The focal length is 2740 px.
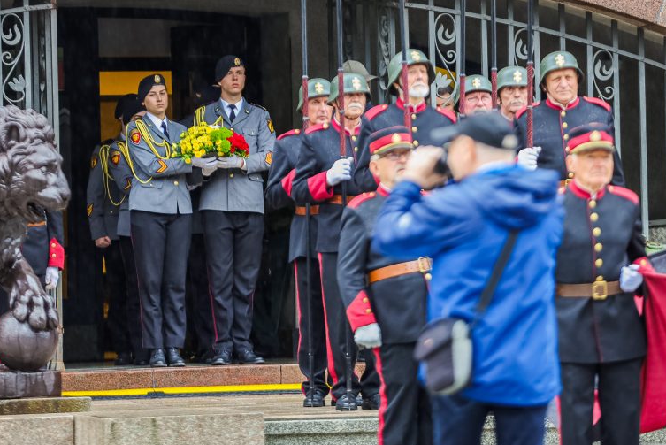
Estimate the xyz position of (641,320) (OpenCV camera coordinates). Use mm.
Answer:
(1384, 440, 12301)

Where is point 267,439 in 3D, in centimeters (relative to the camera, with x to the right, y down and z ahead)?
(-32, 107, 1360)

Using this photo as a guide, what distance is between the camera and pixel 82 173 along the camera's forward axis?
79.0ft

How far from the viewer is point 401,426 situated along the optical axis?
475 inches

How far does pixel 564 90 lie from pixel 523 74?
2425 millimetres

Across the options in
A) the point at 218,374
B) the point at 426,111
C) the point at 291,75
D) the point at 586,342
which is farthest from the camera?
the point at 291,75

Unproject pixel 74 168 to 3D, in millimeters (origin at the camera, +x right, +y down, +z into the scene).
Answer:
(-2274, -475, 24143)

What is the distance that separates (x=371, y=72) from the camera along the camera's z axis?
2058 centimetres

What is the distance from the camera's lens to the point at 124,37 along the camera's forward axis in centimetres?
2534

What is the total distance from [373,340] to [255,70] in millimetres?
12685

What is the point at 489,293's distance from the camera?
9166mm

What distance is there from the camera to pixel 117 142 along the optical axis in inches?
822

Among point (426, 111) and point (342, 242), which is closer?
point (342, 242)

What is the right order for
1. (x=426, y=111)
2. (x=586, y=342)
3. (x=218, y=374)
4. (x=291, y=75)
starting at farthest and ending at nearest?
(x=291, y=75) > (x=218, y=374) > (x=426, y=111) > (x=586, y=342)

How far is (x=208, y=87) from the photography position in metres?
23.4

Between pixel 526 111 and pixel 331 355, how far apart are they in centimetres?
189

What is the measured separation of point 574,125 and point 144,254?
4.89 meters

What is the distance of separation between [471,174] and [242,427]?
3041 mm

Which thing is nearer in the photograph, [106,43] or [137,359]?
[137,359]

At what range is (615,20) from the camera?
829 inches

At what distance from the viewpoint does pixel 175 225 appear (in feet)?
65.8

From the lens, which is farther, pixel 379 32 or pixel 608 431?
pixel 379 32

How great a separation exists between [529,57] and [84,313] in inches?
331
